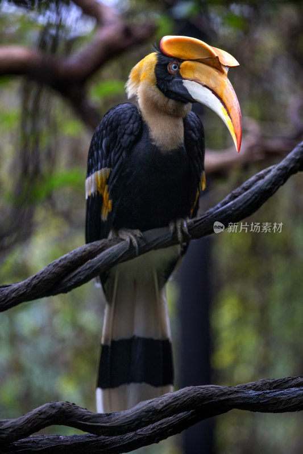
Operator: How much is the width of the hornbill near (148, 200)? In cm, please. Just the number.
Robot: 26.9
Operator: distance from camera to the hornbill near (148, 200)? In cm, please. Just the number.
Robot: 179.8
